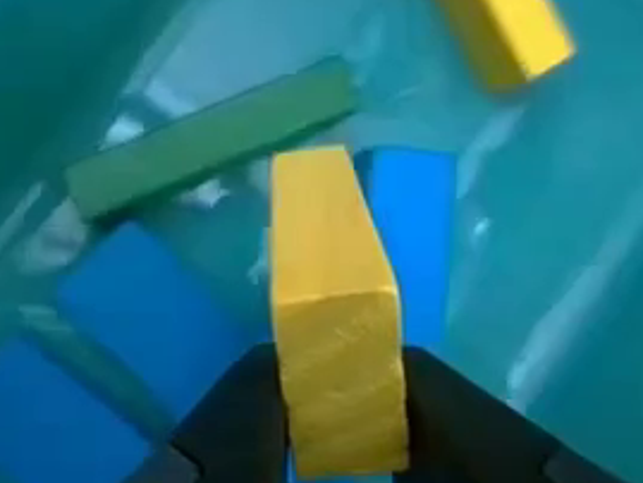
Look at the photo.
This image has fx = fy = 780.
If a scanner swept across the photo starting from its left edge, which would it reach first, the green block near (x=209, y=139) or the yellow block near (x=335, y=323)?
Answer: The green block
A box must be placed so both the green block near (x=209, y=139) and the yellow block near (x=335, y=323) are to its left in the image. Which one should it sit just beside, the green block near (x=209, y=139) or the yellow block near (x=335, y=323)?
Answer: The yellow block
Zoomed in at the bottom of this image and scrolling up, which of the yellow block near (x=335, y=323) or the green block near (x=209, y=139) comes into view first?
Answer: The yellow block
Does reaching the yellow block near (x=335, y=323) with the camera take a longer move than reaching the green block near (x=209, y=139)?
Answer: No
